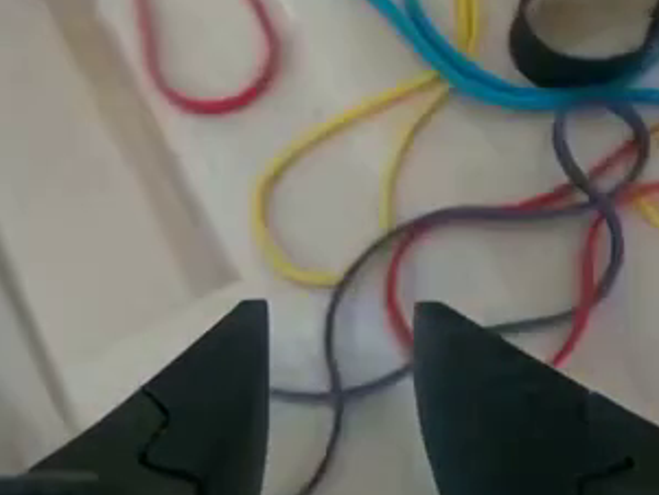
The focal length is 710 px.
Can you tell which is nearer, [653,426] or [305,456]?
[653,426]

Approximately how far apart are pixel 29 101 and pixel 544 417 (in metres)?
0.140

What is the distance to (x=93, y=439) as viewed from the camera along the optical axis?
0.210ft

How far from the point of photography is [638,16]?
0.174 metres

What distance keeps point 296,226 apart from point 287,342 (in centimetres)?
2.5

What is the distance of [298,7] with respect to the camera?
0.172m

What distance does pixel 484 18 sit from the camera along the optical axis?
0.566 ft

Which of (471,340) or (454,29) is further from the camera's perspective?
(454,29)

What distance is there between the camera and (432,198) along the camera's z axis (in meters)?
0.159

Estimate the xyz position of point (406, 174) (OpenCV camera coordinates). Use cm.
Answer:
(1.7, -1.7, 16.1)

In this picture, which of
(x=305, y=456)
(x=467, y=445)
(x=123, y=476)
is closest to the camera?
(x=123, y=476)

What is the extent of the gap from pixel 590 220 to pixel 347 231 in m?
0.053

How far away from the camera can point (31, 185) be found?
15.7 cm

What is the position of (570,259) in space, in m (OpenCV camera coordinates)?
(0.051, 0.002, 0.157)

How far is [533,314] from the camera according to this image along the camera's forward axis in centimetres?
15.3

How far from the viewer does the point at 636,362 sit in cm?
15.1

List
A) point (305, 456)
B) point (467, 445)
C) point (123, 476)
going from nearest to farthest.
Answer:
point (123, 476), point (467, 445), point (305, 456)

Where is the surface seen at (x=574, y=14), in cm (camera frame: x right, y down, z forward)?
(5.9, -5.7, 17.3)

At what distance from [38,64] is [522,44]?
0.115m

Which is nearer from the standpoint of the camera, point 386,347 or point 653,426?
point 653,426

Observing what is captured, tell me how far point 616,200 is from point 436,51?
0.172ft

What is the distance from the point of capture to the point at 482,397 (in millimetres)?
80

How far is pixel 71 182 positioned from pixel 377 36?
8.0 cm
